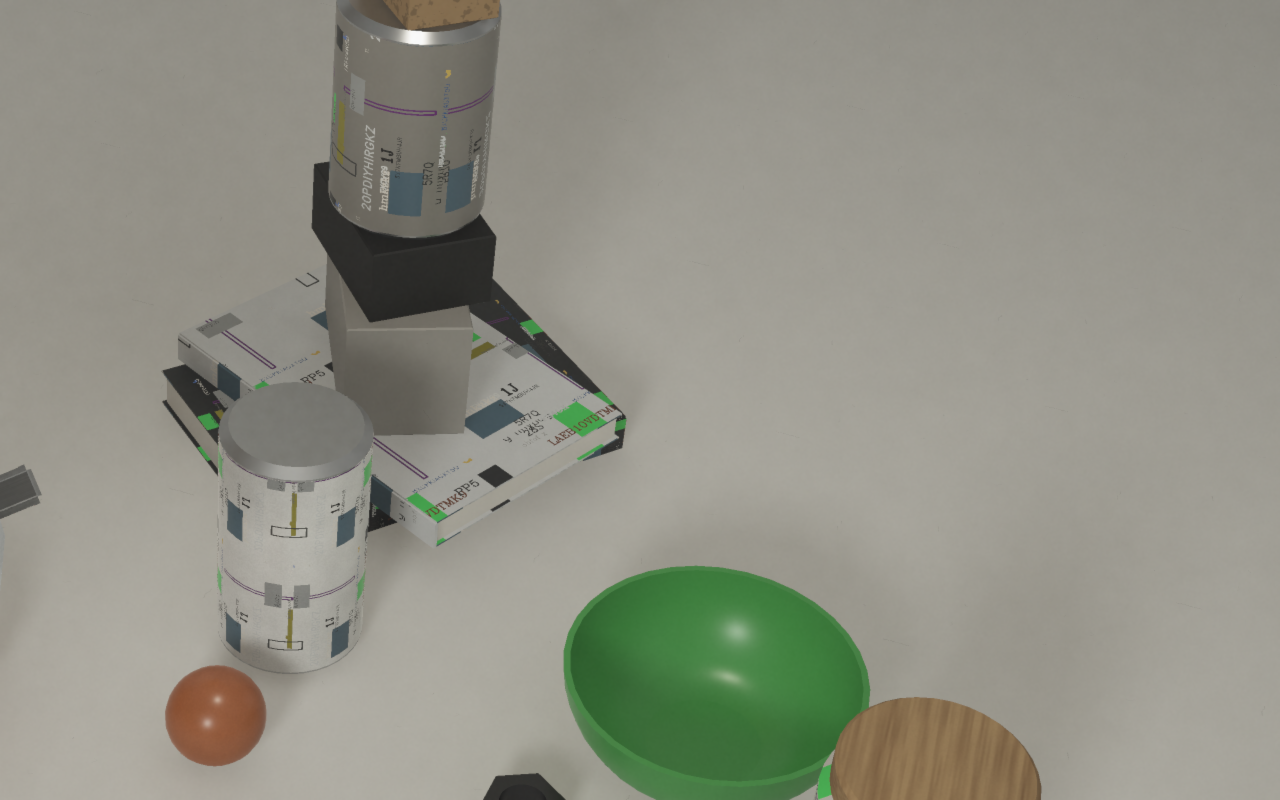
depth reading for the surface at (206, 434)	114 cm.
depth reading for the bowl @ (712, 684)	106 cm.
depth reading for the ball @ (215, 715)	96 cm.
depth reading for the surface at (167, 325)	123 cm.
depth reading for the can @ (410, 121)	103 cm.
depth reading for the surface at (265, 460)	96 cm.
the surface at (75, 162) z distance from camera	134 cm.
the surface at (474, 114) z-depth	104 cm.
